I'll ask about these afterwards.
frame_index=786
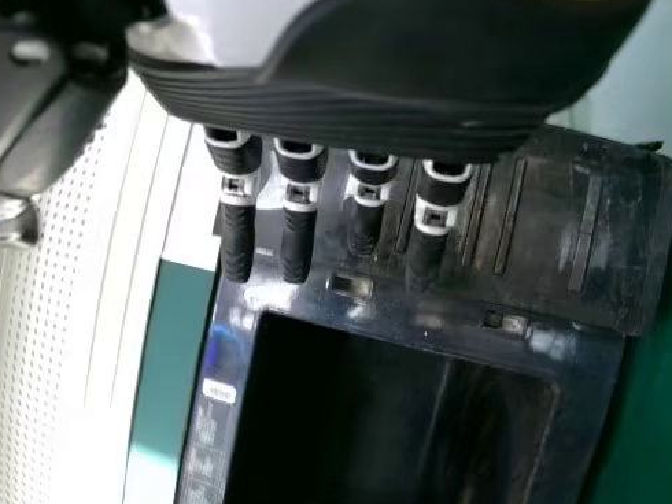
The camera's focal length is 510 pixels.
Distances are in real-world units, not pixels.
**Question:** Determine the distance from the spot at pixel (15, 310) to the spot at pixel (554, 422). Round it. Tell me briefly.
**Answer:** They're about 37 in apart.

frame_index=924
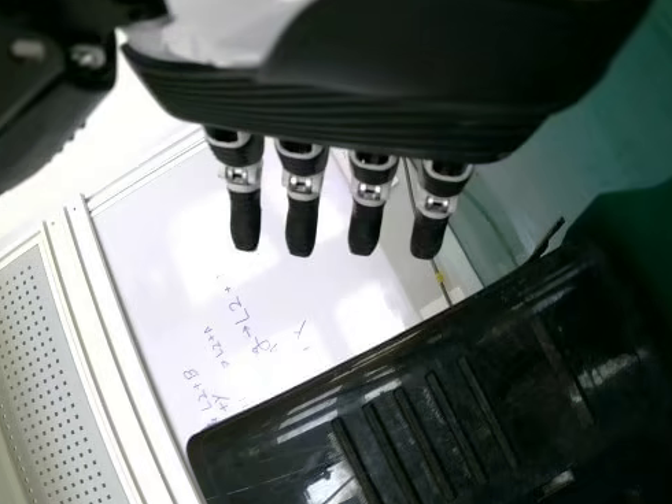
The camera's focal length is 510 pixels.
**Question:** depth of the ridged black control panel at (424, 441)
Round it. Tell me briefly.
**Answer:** 10 in, roughly.

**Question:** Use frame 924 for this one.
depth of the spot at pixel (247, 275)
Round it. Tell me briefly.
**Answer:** The spot at pixel (247, 275) sits about 32 in away.

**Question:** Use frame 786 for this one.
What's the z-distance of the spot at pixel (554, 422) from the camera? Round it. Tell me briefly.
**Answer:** Looks like 11 in.

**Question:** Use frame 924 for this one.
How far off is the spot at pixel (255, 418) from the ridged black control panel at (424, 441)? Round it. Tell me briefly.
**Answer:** It comes to 4 in.

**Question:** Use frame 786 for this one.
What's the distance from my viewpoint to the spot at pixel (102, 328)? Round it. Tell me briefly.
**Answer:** Maybe 33 in.

